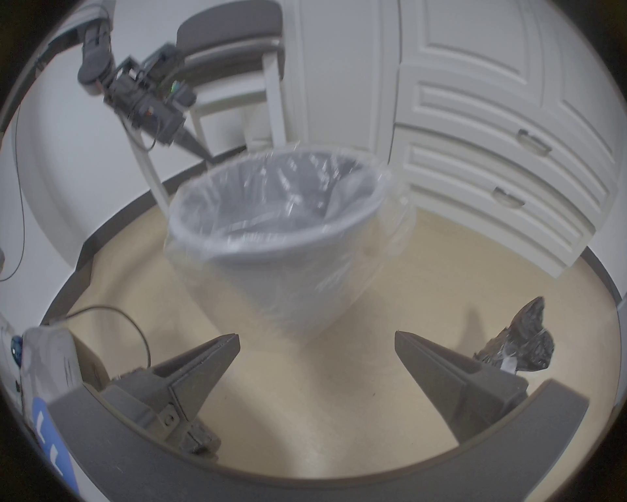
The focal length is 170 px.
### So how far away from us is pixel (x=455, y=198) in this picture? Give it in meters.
Pixel (x=455, y=198) is at a depth of 0.427 metres.

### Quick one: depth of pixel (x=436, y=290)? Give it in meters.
The camera sees pixel (x=436, y=290) at a depth of 0.318 metres.

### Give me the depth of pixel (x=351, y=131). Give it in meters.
The estimated depth of pixel (x=351, y=131) from the camera is 0.506 metres.

